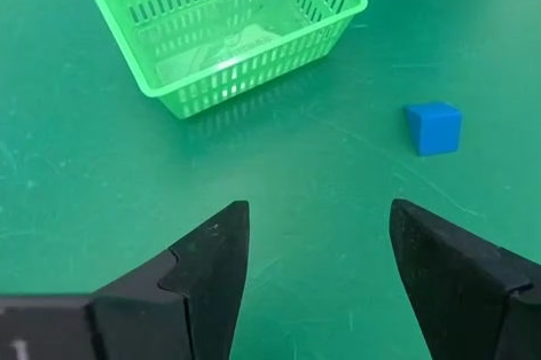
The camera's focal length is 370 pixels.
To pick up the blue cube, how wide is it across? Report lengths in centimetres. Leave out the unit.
3
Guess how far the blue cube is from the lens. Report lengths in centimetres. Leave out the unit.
25
